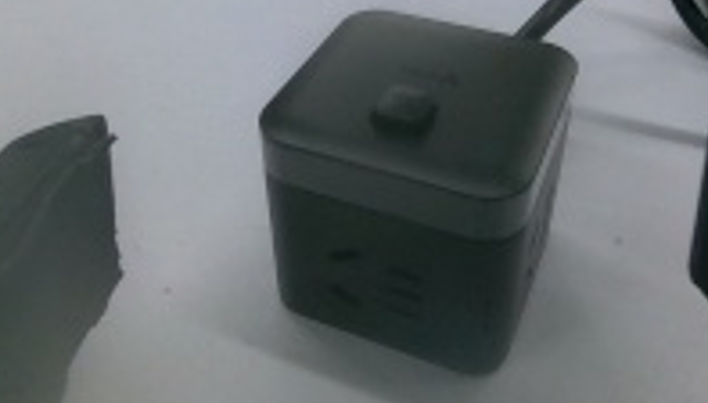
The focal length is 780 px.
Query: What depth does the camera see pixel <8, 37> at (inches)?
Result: 11.8
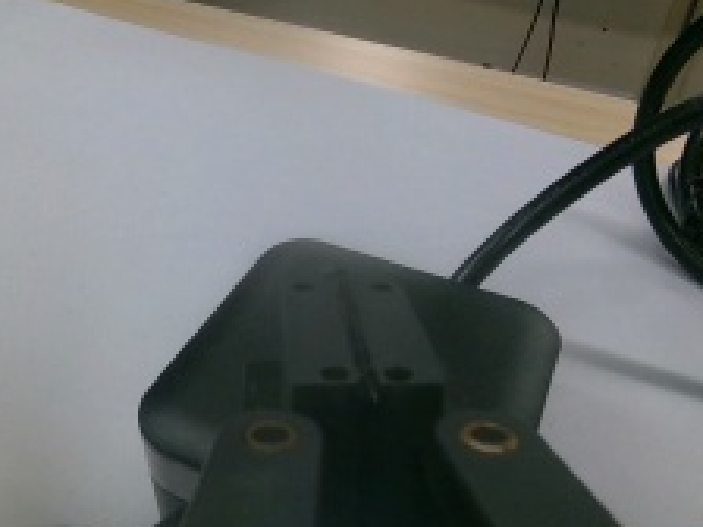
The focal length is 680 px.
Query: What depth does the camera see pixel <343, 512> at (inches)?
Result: 3.1
